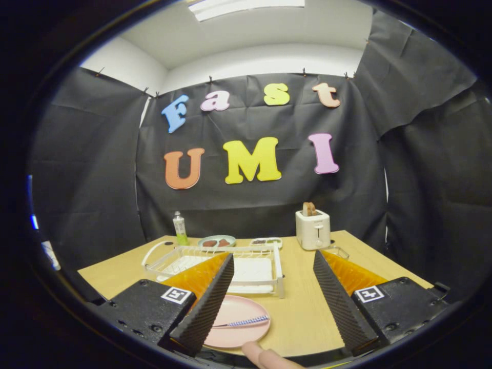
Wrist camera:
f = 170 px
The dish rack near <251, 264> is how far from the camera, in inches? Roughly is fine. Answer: The dish rack near <251, 264> sits about 20 inches away.
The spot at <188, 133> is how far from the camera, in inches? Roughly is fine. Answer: The spot at <188, 133> sits about 43 inches away.
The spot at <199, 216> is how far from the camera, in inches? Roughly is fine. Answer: The spot at <199, 216> sits about 40 inches away.
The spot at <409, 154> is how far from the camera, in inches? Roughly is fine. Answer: The spot at <409, 154> sits about 21 inches away.
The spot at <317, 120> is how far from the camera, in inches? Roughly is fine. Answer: The spot at <317, 120> sits about 39 inches away.
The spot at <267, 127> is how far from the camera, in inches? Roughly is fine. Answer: The spot at <267, 127> sits about 41 inches away.
